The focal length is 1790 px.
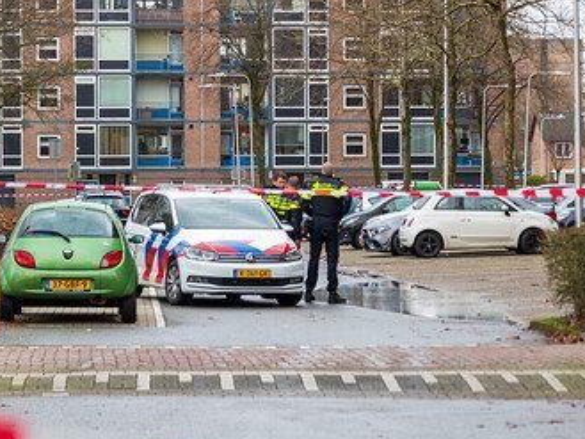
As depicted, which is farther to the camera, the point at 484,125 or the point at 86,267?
the point at 484,125

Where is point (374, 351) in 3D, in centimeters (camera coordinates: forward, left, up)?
(1592, -73, -117)

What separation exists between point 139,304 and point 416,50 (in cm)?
3081

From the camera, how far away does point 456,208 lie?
139 feet

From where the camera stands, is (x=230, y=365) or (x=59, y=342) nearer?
(x=230, y=365)

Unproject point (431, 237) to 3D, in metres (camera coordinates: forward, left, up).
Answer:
(42.37, -3.29, -0.42)

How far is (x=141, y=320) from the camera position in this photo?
21127 mm

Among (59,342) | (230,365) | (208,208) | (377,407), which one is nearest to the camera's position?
(377,407)

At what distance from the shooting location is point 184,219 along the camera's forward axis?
24583 mm

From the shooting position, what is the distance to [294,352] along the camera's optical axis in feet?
51.9

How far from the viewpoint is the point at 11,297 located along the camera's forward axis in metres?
20.5

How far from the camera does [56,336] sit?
60.9ft

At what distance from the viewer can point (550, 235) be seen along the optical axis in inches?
788

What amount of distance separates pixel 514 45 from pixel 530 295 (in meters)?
23.9

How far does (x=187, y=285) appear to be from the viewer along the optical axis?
23632mm

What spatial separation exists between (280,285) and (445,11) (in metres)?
21.4

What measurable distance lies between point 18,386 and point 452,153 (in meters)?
42.2

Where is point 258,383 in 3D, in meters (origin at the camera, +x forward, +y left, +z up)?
(13.60, 0.26, -1.24)

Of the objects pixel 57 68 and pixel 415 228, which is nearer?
pixel 415 228

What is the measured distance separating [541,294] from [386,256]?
17337 millimetres

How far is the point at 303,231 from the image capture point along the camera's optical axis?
119 ft

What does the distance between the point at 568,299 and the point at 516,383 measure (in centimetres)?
583

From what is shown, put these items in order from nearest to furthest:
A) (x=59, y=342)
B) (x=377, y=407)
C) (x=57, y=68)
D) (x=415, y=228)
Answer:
(x=377, y=407) < (x=59, y=342) < (x=415, y=228) < (x=57, y=68)
